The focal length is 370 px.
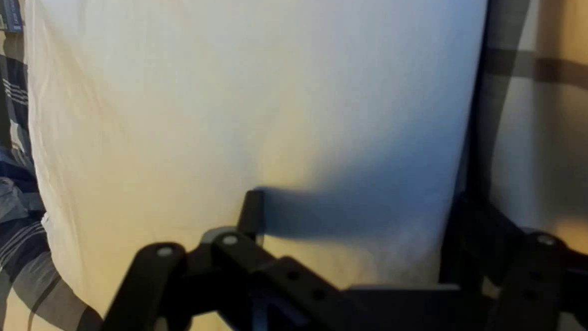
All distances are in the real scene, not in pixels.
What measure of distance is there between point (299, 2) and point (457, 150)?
8.1 cm

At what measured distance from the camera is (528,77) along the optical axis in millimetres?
136

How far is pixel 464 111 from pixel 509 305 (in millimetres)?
78

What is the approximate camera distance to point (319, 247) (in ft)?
0.497

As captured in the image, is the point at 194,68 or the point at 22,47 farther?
the point at 22,47

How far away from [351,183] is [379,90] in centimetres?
3.6

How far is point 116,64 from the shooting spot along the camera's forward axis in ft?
0.604

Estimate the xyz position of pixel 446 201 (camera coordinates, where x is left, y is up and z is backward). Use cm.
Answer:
(-6.1, -1.4, -14.7)

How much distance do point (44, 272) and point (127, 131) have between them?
0.463 meters

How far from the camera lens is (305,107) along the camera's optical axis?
0.435 feet

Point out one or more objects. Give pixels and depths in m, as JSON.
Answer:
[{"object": "pillow", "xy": [193, 112], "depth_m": 0.155}]

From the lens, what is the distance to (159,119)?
0.168 m

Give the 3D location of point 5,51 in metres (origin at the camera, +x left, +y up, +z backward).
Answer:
(0.685, 0.270, -0.867)

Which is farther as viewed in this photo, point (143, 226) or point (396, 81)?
point (143, 226)

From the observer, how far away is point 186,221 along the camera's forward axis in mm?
172

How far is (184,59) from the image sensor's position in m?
0.153

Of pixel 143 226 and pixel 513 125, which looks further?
pixel 143 226

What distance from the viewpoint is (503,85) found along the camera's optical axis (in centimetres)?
13.9
